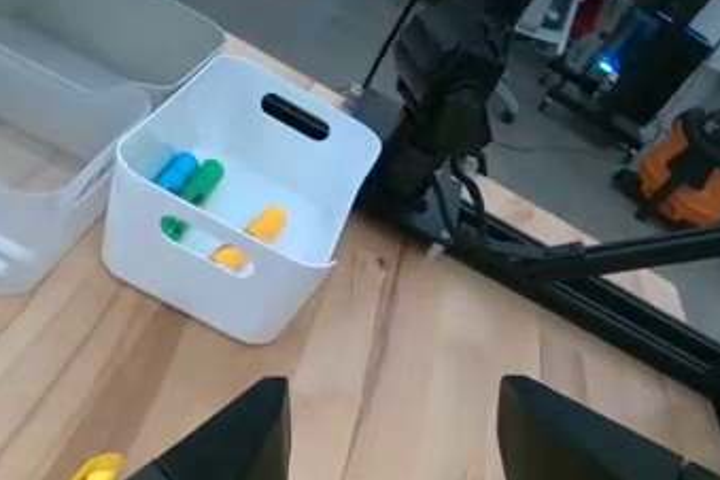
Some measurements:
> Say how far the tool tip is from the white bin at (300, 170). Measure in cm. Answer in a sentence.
The white bin at (300, 170) is located 44.3 cm from the end effector's fingertips.
